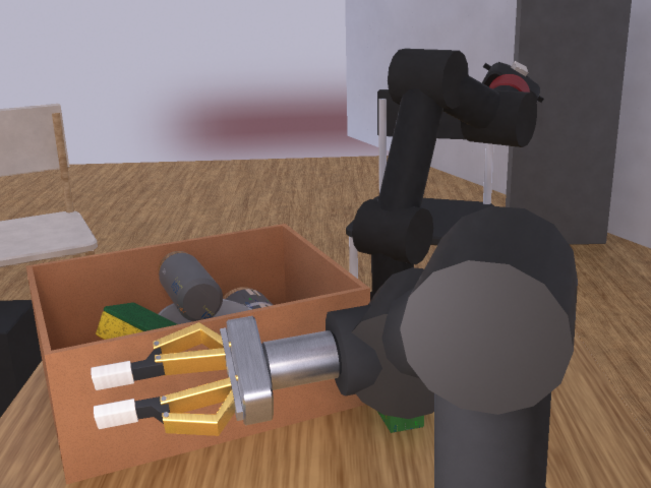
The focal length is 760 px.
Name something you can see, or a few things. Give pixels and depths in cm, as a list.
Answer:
- jar (189, 286): 99.5 cm

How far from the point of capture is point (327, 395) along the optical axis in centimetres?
100.1

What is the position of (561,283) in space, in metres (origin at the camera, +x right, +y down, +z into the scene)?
(0.139, 0.023, 0.451)

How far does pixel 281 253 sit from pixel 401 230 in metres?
0.207

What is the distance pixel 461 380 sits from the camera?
1.502 feet

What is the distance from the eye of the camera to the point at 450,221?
2533 millimetres

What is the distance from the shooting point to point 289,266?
1228 millimetres

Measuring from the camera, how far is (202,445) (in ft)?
3.102

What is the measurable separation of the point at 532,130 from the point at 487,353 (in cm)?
91.9

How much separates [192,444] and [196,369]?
1.025 ft

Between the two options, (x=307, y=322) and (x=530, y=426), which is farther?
(x=307, y=322)

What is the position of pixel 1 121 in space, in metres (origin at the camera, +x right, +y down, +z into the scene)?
(-1.098, -0.415, 2.561)

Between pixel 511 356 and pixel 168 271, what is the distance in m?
0.699

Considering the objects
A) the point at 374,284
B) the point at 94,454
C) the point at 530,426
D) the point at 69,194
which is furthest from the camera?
the point at 69,194

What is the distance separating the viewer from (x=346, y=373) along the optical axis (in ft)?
2.122

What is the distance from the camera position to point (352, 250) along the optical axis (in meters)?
2.504

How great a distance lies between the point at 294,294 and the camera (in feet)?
4.025
